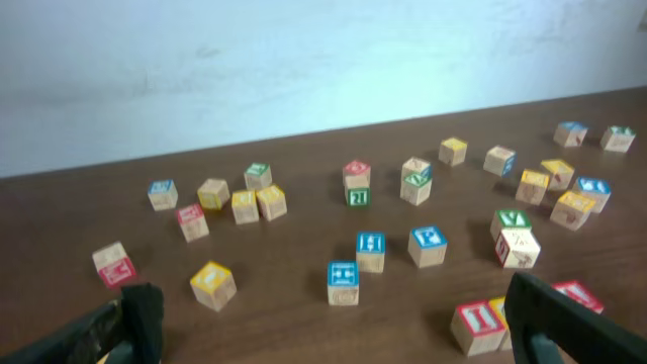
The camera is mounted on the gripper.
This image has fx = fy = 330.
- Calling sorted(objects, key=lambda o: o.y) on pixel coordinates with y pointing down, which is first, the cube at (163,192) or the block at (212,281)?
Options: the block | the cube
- the cube
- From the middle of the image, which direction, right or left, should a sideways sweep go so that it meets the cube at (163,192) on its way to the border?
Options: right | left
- left
